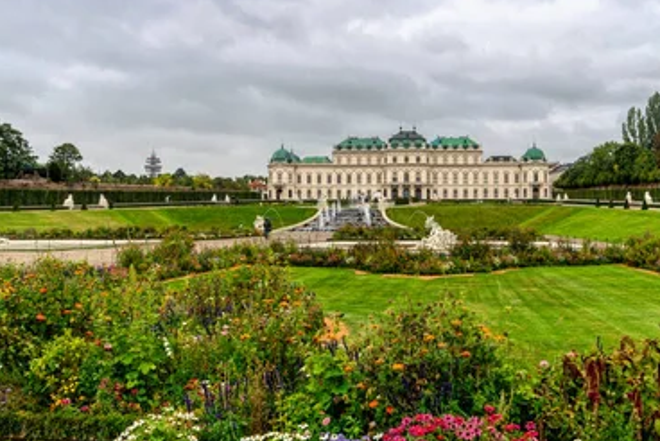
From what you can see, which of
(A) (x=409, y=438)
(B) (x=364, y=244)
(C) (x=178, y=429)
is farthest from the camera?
(B) (x=364, y=244)

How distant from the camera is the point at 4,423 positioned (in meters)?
5.41

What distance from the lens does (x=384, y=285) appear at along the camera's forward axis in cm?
1302

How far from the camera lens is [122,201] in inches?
2424

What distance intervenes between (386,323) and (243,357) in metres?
1.39

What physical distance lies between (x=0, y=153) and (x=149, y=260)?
55.3 metres

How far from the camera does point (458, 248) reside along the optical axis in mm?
16765

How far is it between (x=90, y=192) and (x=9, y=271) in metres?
55.8

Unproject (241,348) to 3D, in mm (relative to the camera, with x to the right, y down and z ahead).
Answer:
(-763, 1140, 5360)

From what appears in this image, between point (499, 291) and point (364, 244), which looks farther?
point (364, 244)

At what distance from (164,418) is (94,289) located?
332 cm

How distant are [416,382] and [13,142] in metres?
72.0

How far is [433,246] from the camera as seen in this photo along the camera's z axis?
18017mm

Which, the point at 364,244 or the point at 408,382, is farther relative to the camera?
the point at 364,244

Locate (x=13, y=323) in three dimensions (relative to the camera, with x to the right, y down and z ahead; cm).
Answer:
(-314, 103, 637)

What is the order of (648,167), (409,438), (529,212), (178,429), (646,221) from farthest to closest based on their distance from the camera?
(648,167) > (529,212) > (646,221) > (178,429) > (409,438)

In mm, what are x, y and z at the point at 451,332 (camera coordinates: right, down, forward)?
(961, 883, 4514)

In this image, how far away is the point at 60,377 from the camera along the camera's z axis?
5772mm

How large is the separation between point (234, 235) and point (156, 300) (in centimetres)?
2156

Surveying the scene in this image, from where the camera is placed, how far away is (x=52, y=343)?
19.6 feet

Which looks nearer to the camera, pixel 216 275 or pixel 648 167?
pixel 216 275

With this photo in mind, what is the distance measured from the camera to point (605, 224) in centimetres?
3331

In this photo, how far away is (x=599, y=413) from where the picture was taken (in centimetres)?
372
